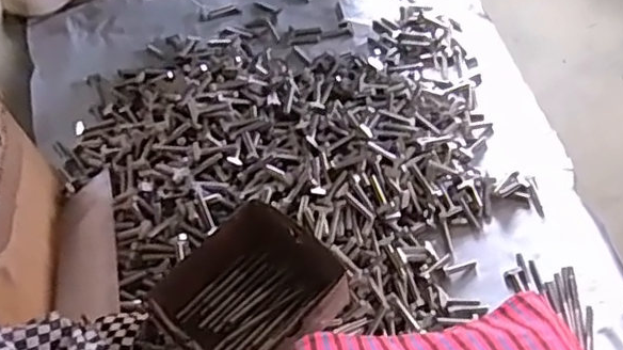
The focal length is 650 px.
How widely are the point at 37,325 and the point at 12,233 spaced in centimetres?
12.2

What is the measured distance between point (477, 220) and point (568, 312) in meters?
0.166

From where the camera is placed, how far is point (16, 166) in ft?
2.503

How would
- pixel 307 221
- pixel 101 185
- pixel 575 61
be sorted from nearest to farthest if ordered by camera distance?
pixel 307 221, pixel 101 185, pixel 575 61

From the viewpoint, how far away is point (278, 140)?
85.5 cm

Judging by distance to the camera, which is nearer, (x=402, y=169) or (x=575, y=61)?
(x=402, y=169)

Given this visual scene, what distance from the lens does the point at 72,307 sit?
29.74 inches

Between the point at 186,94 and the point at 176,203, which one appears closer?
the point at 176,203

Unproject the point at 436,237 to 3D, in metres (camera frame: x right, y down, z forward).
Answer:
(0.167, 0.082, 0.841)

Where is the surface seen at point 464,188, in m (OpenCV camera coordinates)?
(0.210, 0.018, 0.865)

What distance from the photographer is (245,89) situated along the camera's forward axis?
0.906 metres

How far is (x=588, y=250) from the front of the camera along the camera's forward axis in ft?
2.669

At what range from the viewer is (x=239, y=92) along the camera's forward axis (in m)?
0.901

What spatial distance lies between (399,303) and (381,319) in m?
0.029

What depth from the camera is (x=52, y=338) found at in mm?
636

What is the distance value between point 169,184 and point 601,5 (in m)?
0.774

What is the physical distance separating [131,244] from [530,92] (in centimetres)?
61.4

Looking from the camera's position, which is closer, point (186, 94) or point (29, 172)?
point (29, 172)

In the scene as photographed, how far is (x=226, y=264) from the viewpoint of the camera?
0.689 m

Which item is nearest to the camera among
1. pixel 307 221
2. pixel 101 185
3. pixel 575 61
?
pixel 307 221

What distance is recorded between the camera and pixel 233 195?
0.791m

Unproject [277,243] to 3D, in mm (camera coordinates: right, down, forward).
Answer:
(-32, 73, 700)

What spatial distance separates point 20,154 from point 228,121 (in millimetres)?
238
